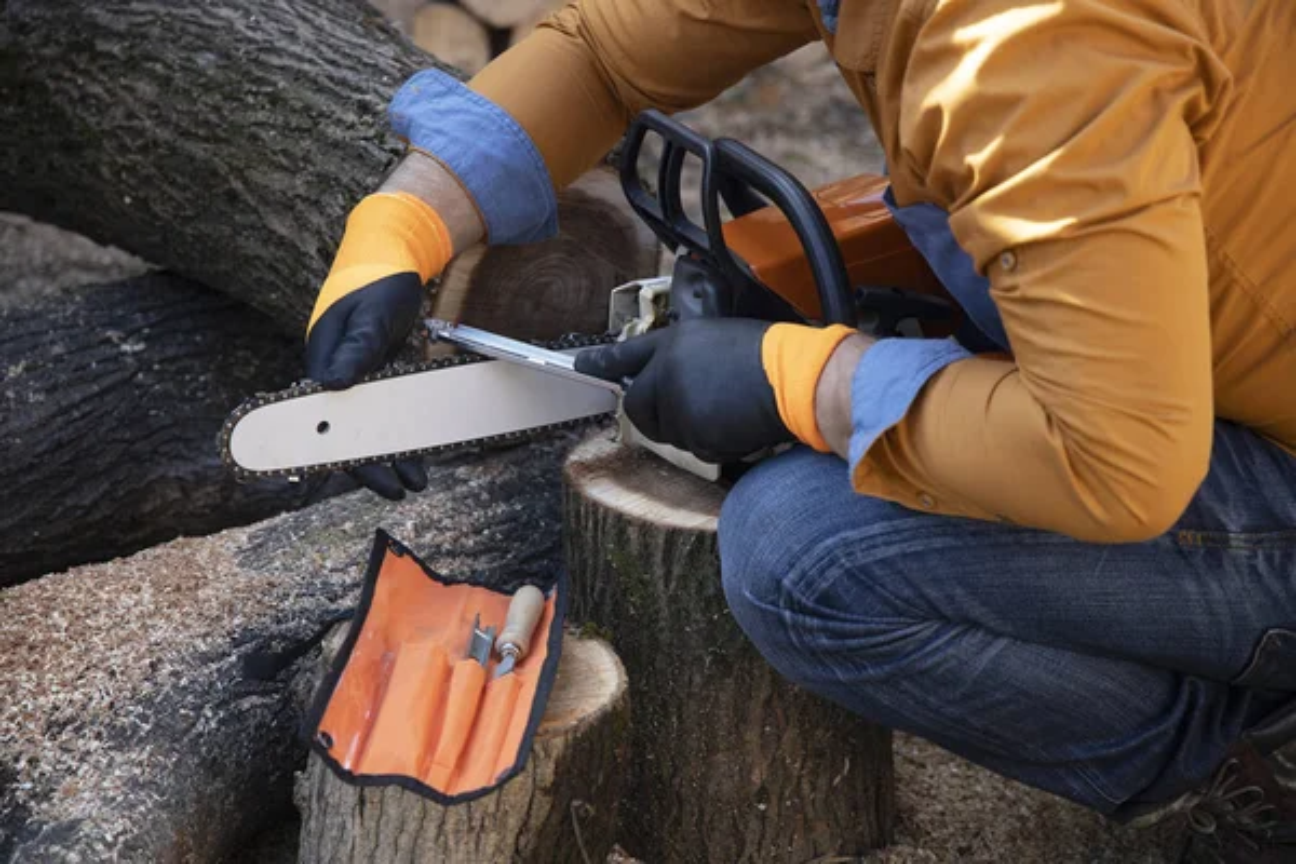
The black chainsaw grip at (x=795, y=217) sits 1.75 m from the camera.
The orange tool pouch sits 1.79 m from the camera.
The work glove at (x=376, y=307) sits 1.84 m from the camera.
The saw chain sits 1.88 m from the camera.
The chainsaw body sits 1.84 m from the camera.
